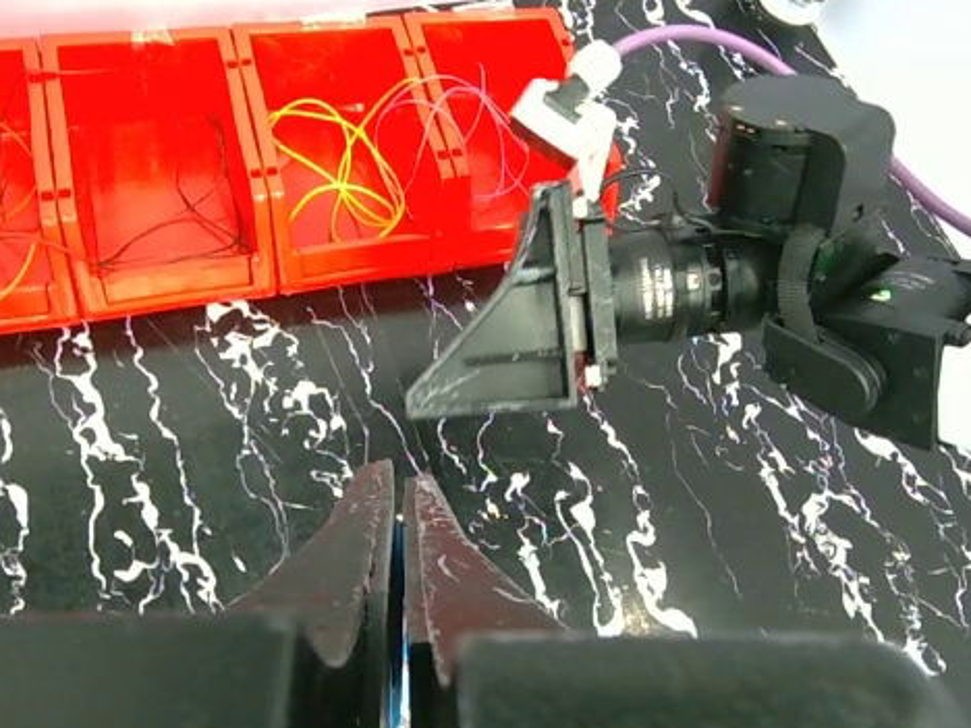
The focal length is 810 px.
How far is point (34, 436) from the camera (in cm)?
48.7
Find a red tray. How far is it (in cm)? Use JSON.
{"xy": [156, 164], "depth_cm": 57.0}
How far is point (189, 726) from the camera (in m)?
0.04
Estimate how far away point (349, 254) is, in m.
0.53
